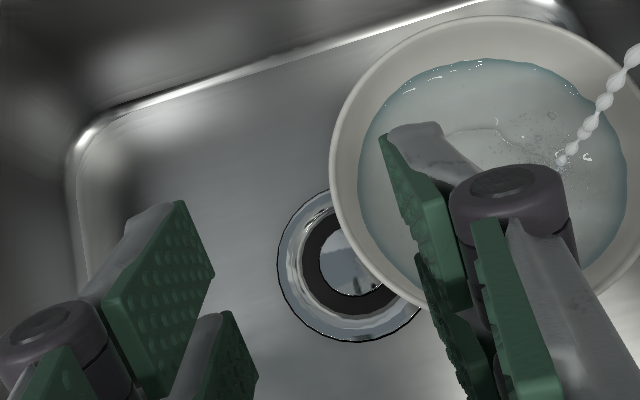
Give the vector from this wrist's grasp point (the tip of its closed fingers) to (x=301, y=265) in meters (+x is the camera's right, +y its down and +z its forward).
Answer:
(-0.010, 0.017, 0.224)

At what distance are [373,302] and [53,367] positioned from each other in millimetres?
270

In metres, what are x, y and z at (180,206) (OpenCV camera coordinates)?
(-0.031, 0.001, 0.135)

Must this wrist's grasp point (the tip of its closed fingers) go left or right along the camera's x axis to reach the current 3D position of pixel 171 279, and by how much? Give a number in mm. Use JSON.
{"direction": "left", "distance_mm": 27}

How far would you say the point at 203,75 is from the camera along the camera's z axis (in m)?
0.39

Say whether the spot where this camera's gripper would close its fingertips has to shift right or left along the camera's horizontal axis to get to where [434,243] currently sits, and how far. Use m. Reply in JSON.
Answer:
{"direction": "right", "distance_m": 0.018}

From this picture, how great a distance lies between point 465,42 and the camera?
311 millimetres

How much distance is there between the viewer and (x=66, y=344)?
0.285 feet

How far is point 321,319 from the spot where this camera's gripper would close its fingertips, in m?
0.22

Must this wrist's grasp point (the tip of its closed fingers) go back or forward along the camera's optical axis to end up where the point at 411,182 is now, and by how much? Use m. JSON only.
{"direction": "back", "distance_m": 0.027}

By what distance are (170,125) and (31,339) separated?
0.31 metres

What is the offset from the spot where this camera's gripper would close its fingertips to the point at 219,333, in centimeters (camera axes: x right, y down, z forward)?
(-2.2, 0.9, 1.0)

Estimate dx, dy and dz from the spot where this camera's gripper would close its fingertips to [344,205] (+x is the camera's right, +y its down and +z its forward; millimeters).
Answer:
(13, -18, 166)

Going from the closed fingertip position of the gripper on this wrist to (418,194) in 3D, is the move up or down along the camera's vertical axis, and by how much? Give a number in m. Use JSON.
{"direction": "up", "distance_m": 0.022}

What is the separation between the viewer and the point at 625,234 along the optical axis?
0.28m

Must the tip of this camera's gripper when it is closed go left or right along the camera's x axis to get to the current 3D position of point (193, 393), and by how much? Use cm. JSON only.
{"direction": "left", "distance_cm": 2.4}

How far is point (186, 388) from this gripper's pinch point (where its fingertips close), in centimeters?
3.1

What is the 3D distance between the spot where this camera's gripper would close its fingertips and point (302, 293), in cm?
22.1

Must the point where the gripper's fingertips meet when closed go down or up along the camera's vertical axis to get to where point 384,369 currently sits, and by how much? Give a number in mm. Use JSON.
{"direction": "down", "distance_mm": 71}
